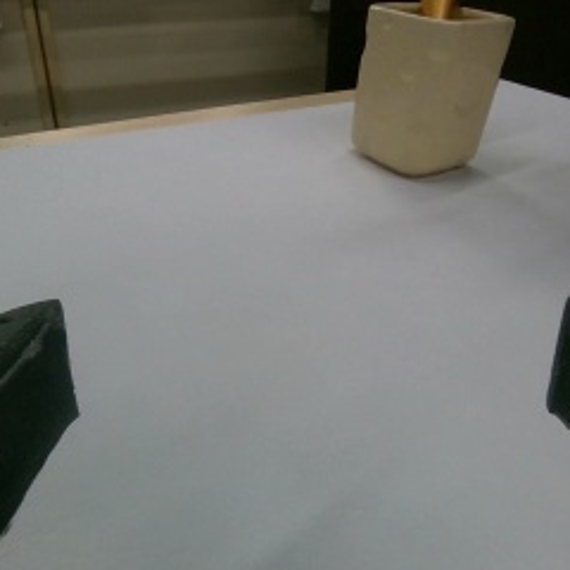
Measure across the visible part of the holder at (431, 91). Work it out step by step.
Actual span ≈ 10.1 cm
Opposite edges: (359, 66), (491, 106)
Apparent span = √((491 - 359)² + (106 - 66)²) = 138 px
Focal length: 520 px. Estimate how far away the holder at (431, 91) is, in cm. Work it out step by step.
Depth = focal length × actual span / apparent span = 520 × 10.1 / 138 = 38.1 cm
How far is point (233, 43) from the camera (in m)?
1.636
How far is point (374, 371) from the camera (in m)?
0.219
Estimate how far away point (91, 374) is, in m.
0.209
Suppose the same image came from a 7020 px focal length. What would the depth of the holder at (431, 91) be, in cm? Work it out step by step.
Depth = focal length × actual span / apparent span = 7020 × 10.1 / 138 = 513.8 cm
